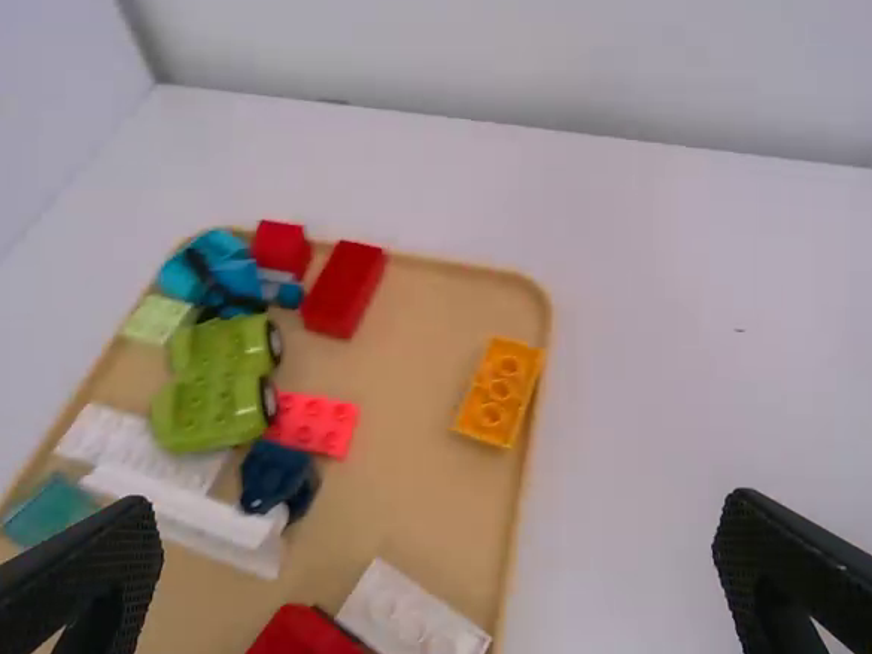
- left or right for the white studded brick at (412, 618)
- left
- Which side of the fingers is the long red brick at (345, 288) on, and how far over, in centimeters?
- left by 5.8 centimeters
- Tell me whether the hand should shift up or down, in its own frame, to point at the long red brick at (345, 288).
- down
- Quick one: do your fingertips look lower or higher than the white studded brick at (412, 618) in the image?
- higher
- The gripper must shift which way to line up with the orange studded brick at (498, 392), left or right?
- right
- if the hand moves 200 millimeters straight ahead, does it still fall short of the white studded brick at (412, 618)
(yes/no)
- no
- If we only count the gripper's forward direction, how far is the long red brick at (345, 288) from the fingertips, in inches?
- around 10.6 inches
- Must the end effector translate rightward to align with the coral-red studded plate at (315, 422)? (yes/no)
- no
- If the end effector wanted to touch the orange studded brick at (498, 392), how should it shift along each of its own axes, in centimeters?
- right by 3.4 centimeters; down by 10.9 centimeters; forward by 20.2 centimeters
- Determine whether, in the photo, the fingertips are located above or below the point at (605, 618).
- above
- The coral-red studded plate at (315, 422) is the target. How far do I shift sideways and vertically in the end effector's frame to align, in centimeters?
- left by 6.8 centimeters; down by 12.5 centimeters
